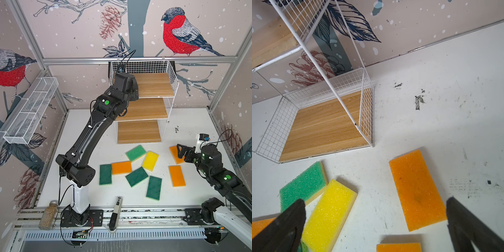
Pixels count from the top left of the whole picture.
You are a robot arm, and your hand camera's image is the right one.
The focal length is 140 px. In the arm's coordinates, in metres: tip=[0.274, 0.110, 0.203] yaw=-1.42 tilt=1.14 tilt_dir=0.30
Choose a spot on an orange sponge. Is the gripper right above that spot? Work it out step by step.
Orange sponge: at (416, 189)
Where the gripper would land: (409, 224)
Gap right in the image ≈ 0.020 m
Gap up in the image ≈ 0.047 m
Image right, in the arm's axes = (cos(yaw), sin(yaw)) = (cos(-1.42), sin(-1.42)) = (0.150, -0.989)
Image up, in the arm's axes = (-sin(yaw), cos(yaw)) = (0.989, 0.150)
Move = gap right · image right + gap up · image up = 0.020 · (0.150, -0.989) + 0.047 · (0.989, 0.150) = (0.049, -0.013) m
New position = tip + move = (0.274, 0.110) + (0.049, -0.013) = (0.323, 0.097) m
Length of the move = √(0.049² + (-0.013)²) = 0.051 m
Lined up (within 0.02 m)? 0.051 ≥ 0.02, so no
